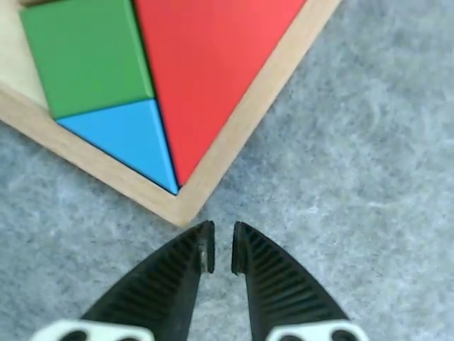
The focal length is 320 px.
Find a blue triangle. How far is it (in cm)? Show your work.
Pixel: (128, 131)
Edges: (115, 158), (151, 99)
Apparent size = √((151 - 115)² + (158 - 99)²) = 69 px
Physical size ≈ 2.4 cm
Depth = focal length × physical size / apparent size = 320 × 2.4 / 69 = 11.1 cm
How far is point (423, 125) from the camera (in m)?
0.123
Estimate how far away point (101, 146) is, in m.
0.111
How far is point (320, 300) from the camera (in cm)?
8.6
